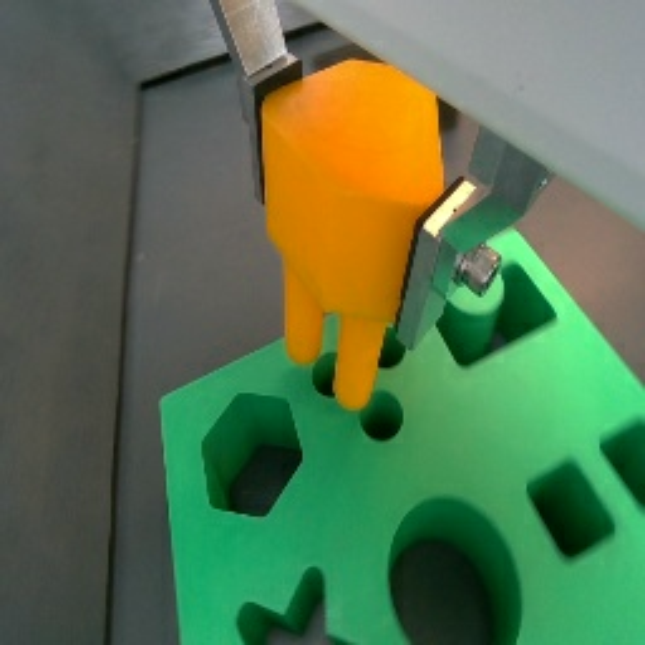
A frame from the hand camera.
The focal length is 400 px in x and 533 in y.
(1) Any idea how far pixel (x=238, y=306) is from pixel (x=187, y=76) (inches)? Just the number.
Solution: 12.5
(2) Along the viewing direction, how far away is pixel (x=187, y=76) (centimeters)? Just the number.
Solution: 50.7
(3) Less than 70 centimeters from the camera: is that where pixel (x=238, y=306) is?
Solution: yes
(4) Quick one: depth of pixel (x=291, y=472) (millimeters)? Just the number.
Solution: 241
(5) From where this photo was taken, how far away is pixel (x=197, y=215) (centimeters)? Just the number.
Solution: 37.2
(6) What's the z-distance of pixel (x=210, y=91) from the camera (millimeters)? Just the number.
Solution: 481
